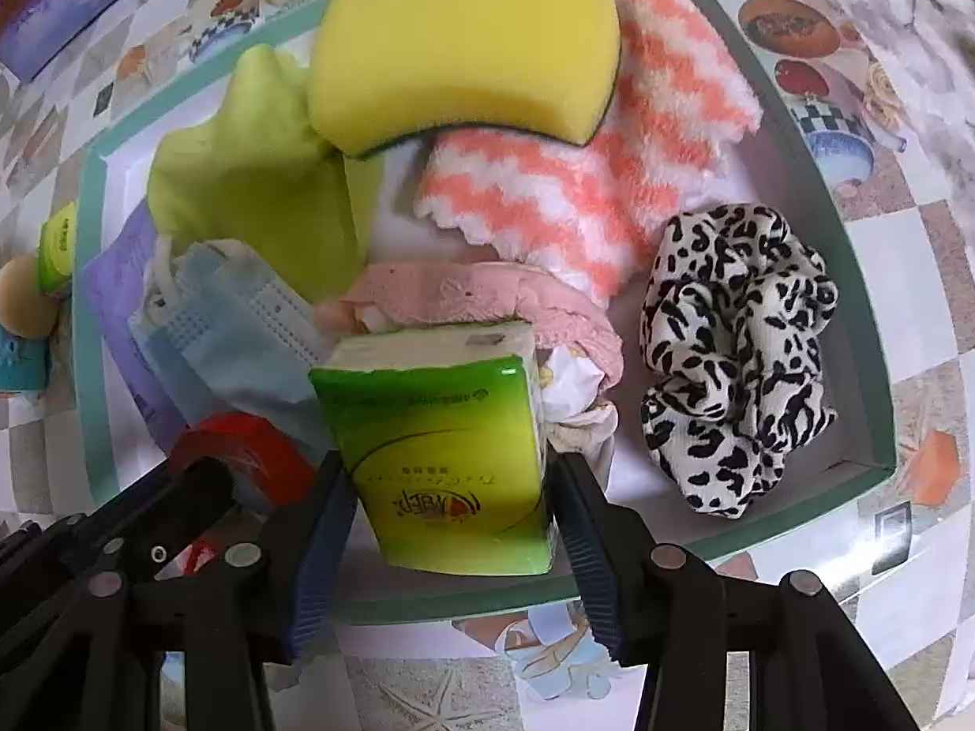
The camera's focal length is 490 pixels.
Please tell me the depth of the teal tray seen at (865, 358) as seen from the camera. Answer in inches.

4.2

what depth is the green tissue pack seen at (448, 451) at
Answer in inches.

3.9

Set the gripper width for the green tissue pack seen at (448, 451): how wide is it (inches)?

1.8

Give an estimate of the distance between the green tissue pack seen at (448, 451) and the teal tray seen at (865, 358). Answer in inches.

5.0

